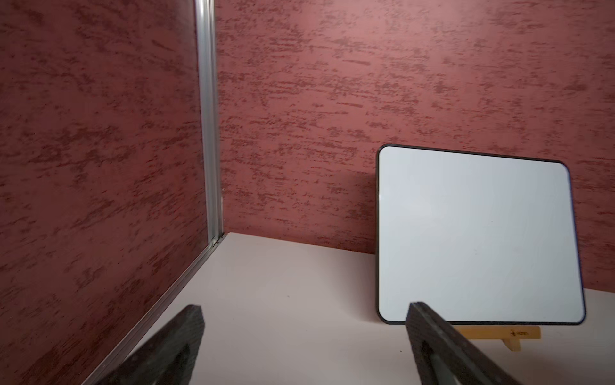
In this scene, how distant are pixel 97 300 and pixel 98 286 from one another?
21 mm

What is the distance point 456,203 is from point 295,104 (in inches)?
16.28

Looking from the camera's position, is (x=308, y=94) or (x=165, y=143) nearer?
(x=165, y=143)

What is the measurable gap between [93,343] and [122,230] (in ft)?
0.548

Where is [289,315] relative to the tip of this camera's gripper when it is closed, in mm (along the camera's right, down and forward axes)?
(-31, 179, 331)

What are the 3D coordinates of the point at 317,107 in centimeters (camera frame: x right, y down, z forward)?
(3.0, -19.7, 54.9)

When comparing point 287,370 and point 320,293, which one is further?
point 320,293

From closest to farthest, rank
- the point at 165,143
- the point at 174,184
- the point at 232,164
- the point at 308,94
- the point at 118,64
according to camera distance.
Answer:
1. the point at 118,64
2. the point at 165,143
3. the point at 174,184
4. the point at 308,94
5. the point at 232,164

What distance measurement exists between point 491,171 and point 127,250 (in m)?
0.699

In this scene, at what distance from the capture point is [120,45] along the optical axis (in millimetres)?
328

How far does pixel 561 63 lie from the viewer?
1.501 feet

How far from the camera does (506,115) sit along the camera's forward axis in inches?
19.74

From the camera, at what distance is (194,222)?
0.588 metres

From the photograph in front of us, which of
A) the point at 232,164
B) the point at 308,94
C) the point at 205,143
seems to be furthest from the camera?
the point at 232,164

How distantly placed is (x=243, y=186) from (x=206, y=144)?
0.148 metres

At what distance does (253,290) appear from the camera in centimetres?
47.3

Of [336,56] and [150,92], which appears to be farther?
[336,56]

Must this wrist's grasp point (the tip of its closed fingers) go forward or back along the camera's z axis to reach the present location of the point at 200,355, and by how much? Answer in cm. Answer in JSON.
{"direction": "forward", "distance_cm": 25.1}

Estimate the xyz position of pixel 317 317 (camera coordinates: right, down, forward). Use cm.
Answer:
(2.5, 23.5, 42.8)

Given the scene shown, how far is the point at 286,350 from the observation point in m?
0.365

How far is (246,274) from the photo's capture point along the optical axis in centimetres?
51.6

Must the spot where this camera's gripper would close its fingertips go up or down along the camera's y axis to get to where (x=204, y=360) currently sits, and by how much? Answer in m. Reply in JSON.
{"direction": "down", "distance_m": 0.198}

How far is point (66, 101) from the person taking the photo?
268 mm

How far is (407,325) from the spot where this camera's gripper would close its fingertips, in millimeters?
46

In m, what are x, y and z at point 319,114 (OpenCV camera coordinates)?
(0.036, -0.182, 0.553)

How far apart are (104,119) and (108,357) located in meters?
0.362

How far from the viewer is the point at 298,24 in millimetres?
498
